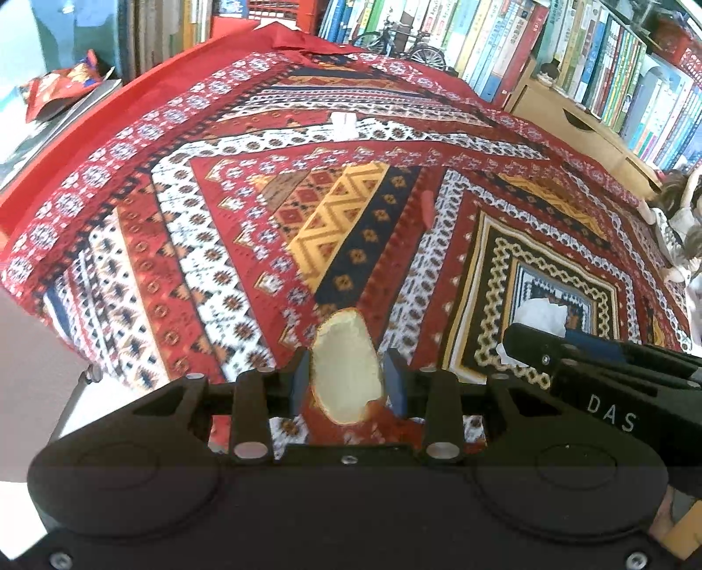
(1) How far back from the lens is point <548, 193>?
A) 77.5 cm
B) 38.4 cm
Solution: B
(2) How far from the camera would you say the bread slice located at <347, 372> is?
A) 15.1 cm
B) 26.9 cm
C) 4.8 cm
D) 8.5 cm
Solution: A
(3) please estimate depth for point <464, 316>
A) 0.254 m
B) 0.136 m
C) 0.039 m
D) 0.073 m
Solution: A
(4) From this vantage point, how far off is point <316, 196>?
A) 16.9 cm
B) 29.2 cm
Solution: B
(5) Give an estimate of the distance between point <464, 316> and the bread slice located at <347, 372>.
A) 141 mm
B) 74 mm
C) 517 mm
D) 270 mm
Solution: A
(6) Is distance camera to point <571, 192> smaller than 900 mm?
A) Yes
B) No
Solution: A
